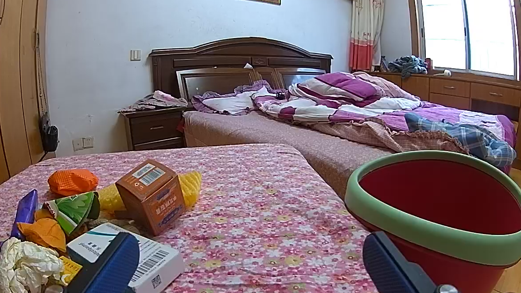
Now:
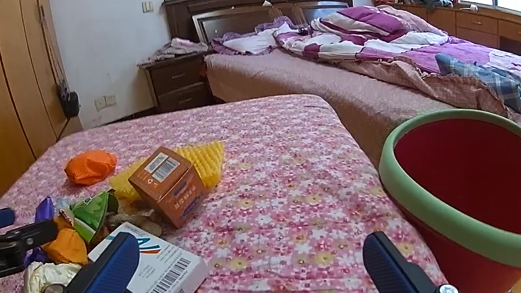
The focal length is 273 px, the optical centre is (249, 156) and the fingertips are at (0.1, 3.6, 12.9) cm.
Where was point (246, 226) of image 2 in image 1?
[220, 236]
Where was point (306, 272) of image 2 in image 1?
[277, 270]
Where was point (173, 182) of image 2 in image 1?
[158, 187]
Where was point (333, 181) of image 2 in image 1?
[302, 205]
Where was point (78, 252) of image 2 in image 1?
[57, 240]
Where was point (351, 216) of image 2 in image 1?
[318, 231]
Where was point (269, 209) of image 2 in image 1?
[242, 224]
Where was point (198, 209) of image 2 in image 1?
[175, 222]
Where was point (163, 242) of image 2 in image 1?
[143, 238]
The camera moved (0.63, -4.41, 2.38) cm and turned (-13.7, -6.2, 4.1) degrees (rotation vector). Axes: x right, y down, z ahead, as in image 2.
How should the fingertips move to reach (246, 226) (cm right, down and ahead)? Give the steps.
Match in image 1: (220, 236)
Lens distortion: small
Without the rotation = (220, 236) rotated by (13.7, 6.2, -4.1) degrees = (254, 169)
Shift in y = 169 - 226 = -57 px
Pixels from centre = 169 - 156 = 13 px
Depth = (focal length * move down - pixels from centre * move ahead) / shift = (273 * (-4.41) - 13 * 2.38) / (-57) = (-1203.93 - 30.94) / (-57) = -1234.87 / (-57) = 21.7 cm
Right of the camera ~ -0.3 cm
Down from the camera ~ 5.7 cm
Offset = (right, down, depth) - fingertips = (-0.3, 5.7, 21.7) - (0.1, 3.6, 12.9) = (-0.4, 2.1, 8.8) cm
Between the fingers? no
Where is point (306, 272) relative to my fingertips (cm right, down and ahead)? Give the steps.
Match in image 1: (277, 270)
Lens distortion: noticeable, but triangulation still works here
Without the rotation = (277, 270) rotated by (13.7, 6.2, -4.1) degrees = (310, 197)
Shift in y = 197 - 272 = -75 px
Pixels from centre = 197 - 156 = 41 px
Depth = (focal length * move down - pixels from centre * move ahead) / shift = (273 * (-4.41) - 41 * 2.38) / (-75) = (-1203.93 - 97.58) / (-75) = -1301.51 / (-75) = 17.4 cm
Right of the camera ~ 3.9 cm
Down from the camera ~ 8.0 cm
Offset = (right, down, depth) - fingertips = (3.9, 8.0, 17.4) - (0.1, 3.6, 12.9) = (3.8, 4.4, 4.5) cm
Between the fingers? no
